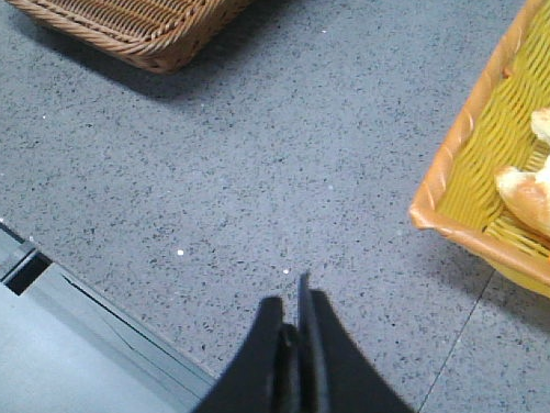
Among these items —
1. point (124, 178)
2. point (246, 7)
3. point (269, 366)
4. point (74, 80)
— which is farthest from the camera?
point (246, 7)

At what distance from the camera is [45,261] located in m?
0.37

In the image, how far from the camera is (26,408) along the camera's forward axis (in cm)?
109.5

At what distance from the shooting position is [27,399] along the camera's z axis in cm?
110.5

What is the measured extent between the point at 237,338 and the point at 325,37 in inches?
10.88

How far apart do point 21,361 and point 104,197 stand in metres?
0.91

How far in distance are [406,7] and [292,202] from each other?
232mm

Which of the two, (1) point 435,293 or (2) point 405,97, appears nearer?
(1) point 435,293

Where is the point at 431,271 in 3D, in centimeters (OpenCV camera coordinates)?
(9.9, 4.1, 34.1)

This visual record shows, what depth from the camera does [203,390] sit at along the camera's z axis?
31.9 cm

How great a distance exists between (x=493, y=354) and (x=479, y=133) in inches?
5.05

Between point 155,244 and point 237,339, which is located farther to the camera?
point 155,244

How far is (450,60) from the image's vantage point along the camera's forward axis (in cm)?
44.2

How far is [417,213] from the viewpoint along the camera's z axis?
0.922 ft

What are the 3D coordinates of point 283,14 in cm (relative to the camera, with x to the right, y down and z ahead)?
(0.8, -17.6, 49.3)

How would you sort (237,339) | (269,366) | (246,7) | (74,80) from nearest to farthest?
(269,366)
(237,339)
(74,80)
(246,7)

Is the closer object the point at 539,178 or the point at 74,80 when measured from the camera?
the point at 539,178

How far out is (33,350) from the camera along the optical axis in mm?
1154

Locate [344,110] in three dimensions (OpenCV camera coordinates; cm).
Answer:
(5.5, -7.6, 42.3)

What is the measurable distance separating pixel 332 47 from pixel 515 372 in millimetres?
292

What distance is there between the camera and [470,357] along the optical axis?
31.1 cm

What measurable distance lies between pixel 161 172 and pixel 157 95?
3.26 inches

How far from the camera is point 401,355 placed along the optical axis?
31.5 centimetres
